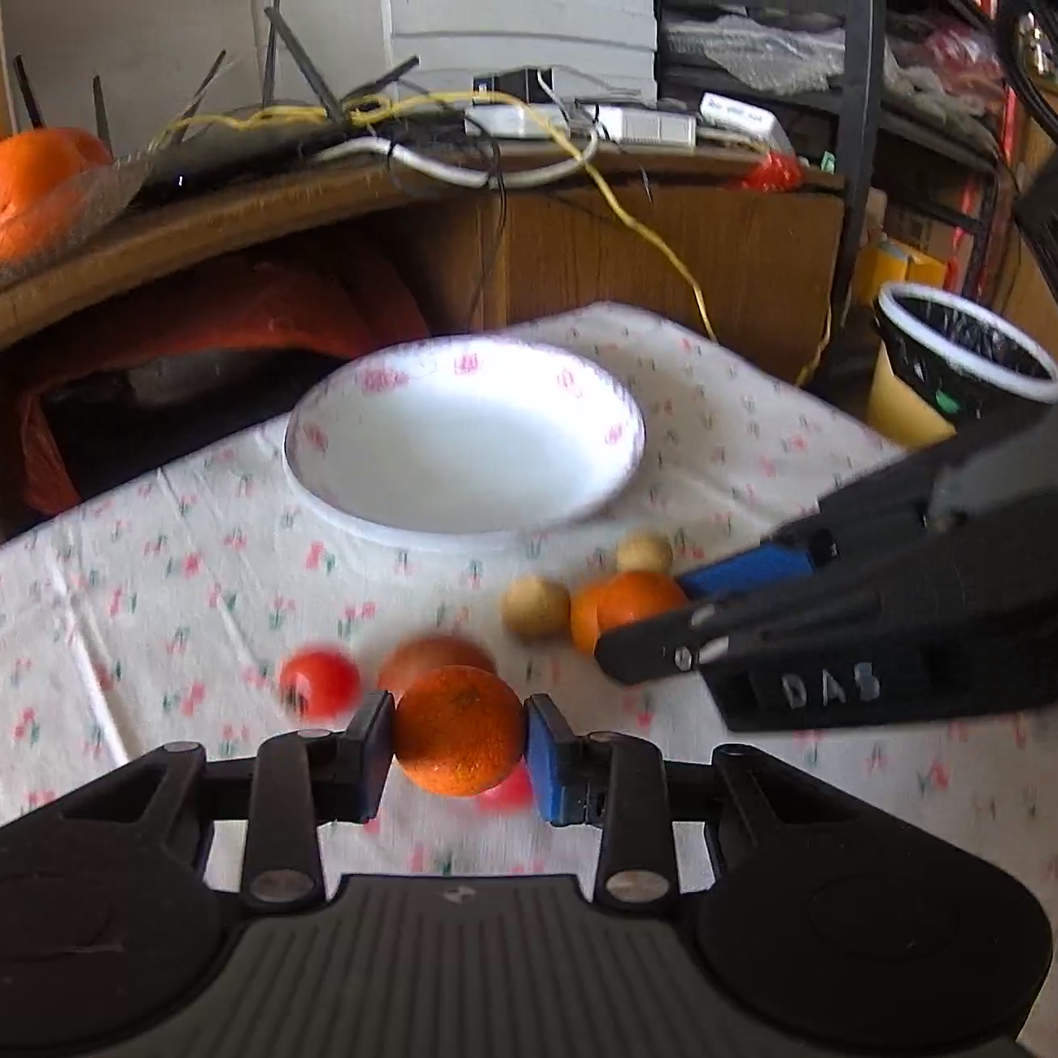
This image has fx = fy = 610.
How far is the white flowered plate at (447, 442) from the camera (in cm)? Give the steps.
Actual span ≈ 17.7 cm
Edges: (284, 455), (644, 430)
Span in the image = √((644 − 284)² + (455 − 430)²) = 361 px
Distance = focal length × actual span / span in the image = 610 × 17.7 / 361 = 29.9 cm
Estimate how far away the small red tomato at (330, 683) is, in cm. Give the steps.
Actual span ≈ 2.9 cm
Edges: (279, 683), (360, 683)
Span in the image = 360 − 279 = 81 px
Distance = focal length × actual span / span in the image = 610 × 2.9 / 81 = 21.8 cm
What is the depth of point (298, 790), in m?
0.082
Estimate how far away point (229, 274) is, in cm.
41.1
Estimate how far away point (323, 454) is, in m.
0.308
